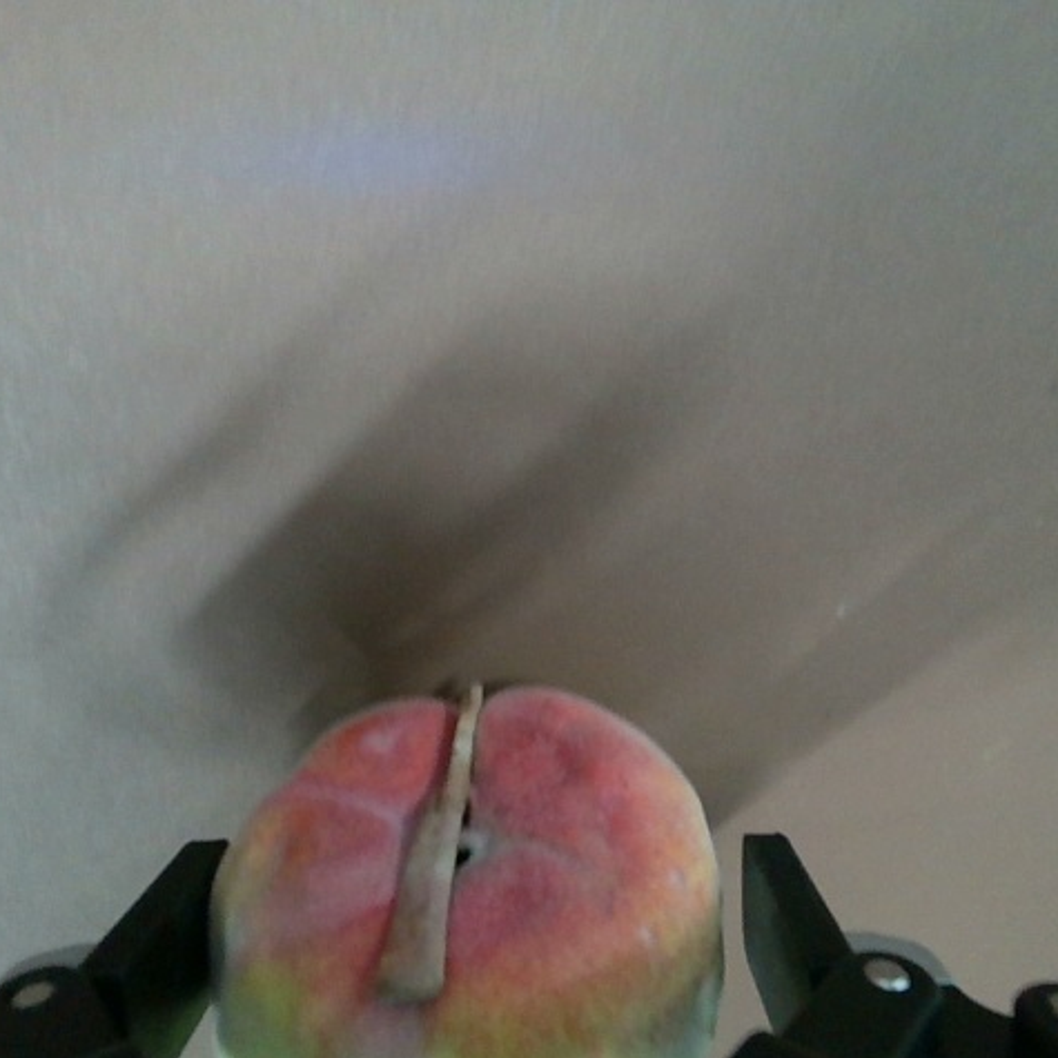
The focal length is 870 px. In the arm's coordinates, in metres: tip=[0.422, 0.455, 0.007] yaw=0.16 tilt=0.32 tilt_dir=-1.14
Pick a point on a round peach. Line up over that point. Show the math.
Round peach: at (468, 892)
Where the gripper would land: (487, 803)
Offset right in the image: about -0.004 m
Offset up in the image: about 0.028 m (as if seen from straight overhead; perspective puts the point's pixel below the landing spot)
Image right, in the arm's axes = (cos(yaw), sin(yaw)) = (cos(0.16), sin(0.16)) = (0.987, 0.159)
Image up, in the arm's axes = (-sin(yaw), cos(yaw)) = (-0.159, 0.987)
Move = offset right * image right + offset up * image up = -0.004 * (0.987, 0.159) + 0.028 * (-0.159, 0.987) = (-0.008, 0.027) m
Target = tip + move = (0.422, 0.455) + (-0.008, 0.027) = (0.414, 0.482) m
Distance to move = sqrt((-0.008)^2 + 0.027^2) = 0.028 m
Lined up to begin with (within 0.02 m)? 0.028 >= 0.02, so no
